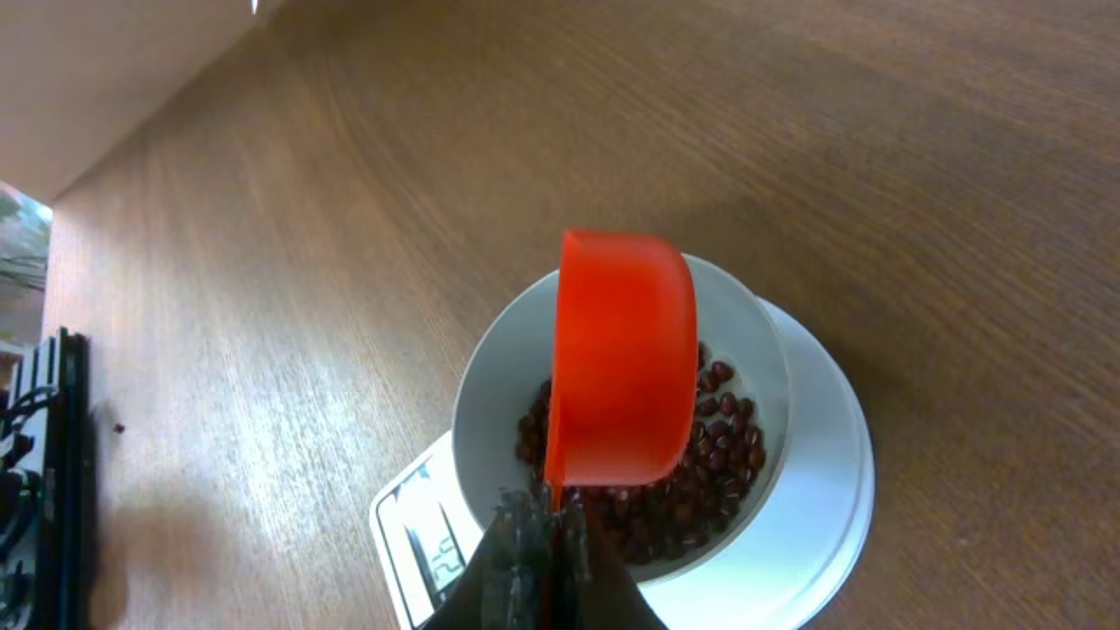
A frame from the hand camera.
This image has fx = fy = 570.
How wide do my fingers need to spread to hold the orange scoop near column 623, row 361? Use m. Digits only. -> 0.026
